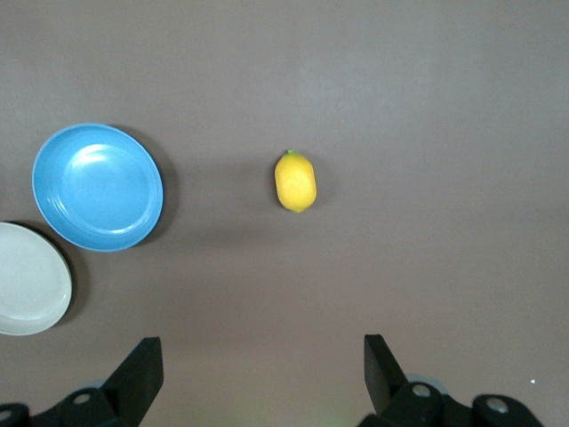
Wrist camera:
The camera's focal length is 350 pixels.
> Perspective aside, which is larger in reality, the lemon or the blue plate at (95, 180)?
the blue plate
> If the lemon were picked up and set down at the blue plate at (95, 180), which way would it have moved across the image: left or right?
left
